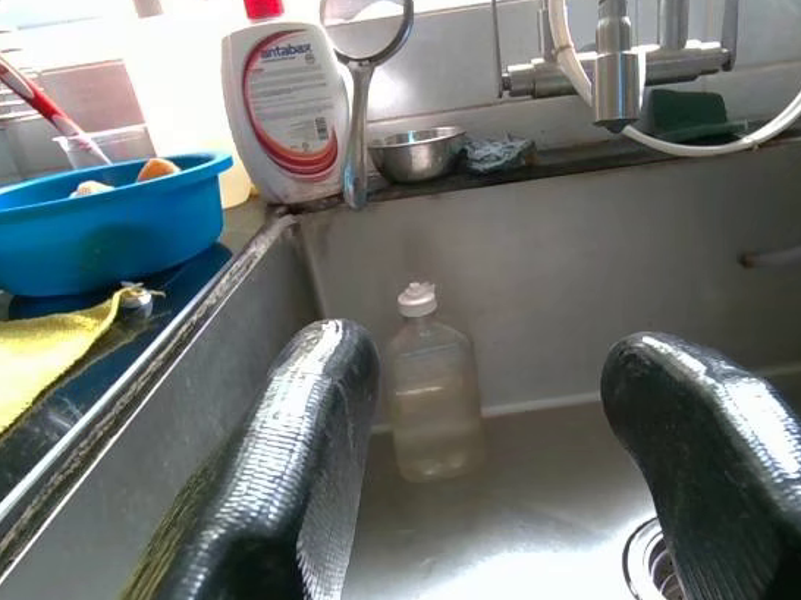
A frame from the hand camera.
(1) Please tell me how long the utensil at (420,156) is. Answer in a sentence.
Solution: The object referred to as the utensil at (420,156) is roughly 0.075 metres long.
